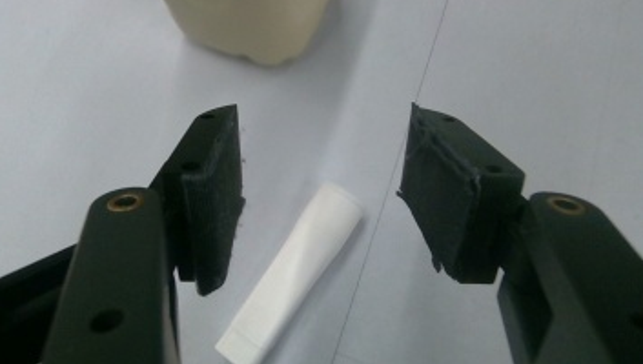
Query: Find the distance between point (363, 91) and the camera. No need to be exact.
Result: 22 cm
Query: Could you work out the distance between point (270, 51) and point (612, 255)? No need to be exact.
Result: 17 cm
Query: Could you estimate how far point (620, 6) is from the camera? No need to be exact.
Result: 23 cm
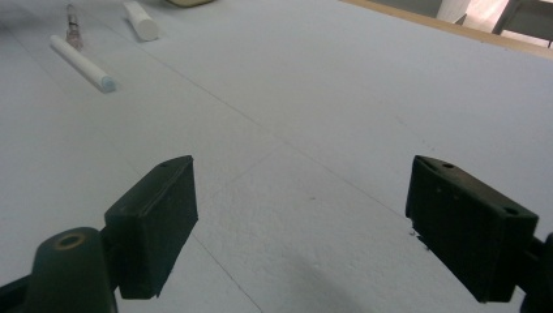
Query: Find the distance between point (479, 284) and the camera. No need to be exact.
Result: 7 cm
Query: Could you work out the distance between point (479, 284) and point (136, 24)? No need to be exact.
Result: 38 cm
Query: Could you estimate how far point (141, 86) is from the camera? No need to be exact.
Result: 26 cm
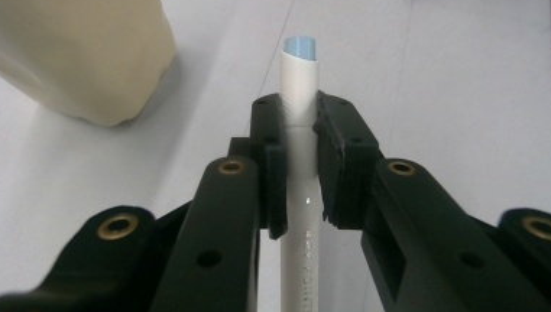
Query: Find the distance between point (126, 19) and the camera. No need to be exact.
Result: 16 cm
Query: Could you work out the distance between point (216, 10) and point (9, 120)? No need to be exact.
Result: 16 cm
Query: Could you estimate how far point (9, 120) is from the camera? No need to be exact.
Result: 21 cm
